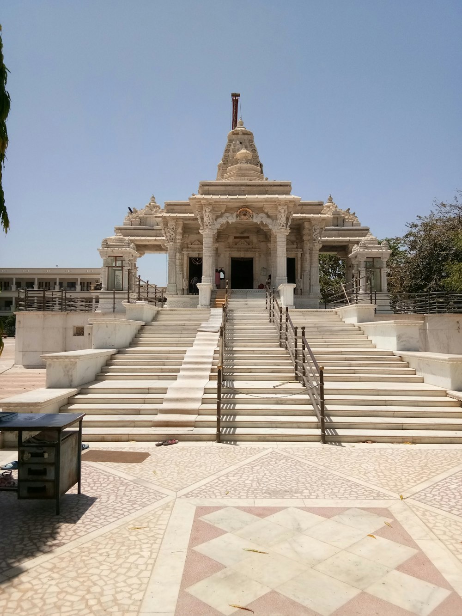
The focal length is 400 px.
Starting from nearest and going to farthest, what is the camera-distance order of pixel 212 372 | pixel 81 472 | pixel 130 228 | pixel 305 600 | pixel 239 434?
pixel 305 600
pixel 81 472
pixel 239 434
pixel 212 372
pixel 130 228

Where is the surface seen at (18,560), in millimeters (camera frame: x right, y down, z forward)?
(-1774, 2103, 3307)

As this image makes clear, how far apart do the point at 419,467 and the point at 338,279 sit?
40.0 meters

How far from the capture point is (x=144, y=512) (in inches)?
165

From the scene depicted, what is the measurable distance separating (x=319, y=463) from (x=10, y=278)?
63722mm

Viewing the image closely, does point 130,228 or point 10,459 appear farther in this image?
point 130,228

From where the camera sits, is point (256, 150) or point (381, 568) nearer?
point (381, 568)

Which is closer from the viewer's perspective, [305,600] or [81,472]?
[305,600]

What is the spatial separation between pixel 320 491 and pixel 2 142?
18.1 feet

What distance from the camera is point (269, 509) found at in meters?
4.29

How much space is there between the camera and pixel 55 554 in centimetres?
339

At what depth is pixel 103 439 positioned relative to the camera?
22.9 ft

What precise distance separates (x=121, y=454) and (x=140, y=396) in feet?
7.26

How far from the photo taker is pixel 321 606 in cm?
275

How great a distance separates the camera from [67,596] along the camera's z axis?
2848 mm

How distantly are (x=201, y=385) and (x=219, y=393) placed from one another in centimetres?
191

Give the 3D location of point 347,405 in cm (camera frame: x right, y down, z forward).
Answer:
(239, 199, 814)

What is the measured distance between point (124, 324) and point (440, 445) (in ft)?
27.6

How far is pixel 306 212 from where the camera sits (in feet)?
78.7

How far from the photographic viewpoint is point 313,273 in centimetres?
2450

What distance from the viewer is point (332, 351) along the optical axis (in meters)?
10.8

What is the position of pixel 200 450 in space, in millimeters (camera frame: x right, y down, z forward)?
(-500, 2314, 6449)

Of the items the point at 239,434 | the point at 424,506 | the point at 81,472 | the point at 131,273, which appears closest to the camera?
the point at 424,506
